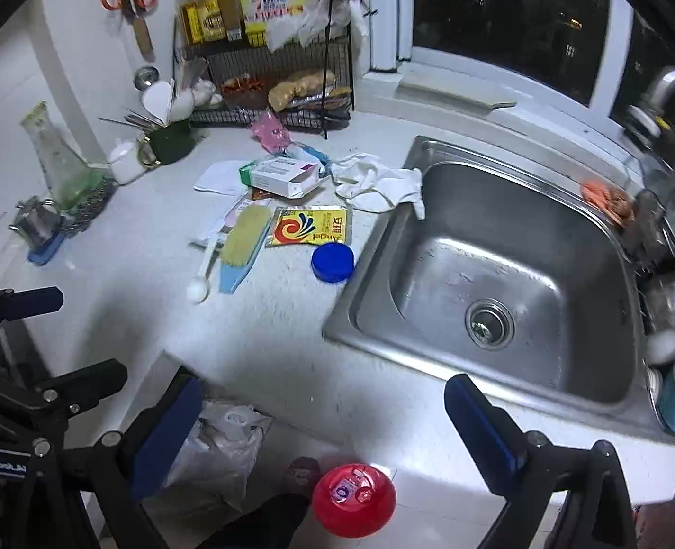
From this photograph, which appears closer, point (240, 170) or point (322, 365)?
point (322, 365)

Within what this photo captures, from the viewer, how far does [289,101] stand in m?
0.417

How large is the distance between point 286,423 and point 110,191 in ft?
1.705

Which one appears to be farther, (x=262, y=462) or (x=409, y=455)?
(x=262, y=462)

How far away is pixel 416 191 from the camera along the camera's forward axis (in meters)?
0.340

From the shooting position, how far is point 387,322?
260 mm

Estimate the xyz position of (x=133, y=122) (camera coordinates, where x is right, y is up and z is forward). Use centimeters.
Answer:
(-36.5, 28.7, 37.8)

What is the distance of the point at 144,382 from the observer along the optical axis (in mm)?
228

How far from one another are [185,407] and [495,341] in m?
0.483

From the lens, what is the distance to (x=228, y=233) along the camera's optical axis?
33.1cm

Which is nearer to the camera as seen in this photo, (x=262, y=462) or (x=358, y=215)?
(x=358, y=215)

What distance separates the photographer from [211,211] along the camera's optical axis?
14.16 inches

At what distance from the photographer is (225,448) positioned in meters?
0.658

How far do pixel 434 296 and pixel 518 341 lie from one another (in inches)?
7.04

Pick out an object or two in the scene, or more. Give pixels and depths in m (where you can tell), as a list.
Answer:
- crumpled white cloth (376,185): 0.333 m
- red bin (352,499)
- yellow packet (314,226): 0.325 m
- wire rack (274,87)
- pink wrapper (269,132): 0.427 m
- steel sink (487,295): 0.479 m

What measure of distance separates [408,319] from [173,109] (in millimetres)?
518

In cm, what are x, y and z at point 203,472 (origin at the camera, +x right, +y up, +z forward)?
(-37.3, -55.4, 60.7)

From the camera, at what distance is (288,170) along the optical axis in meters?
0.339
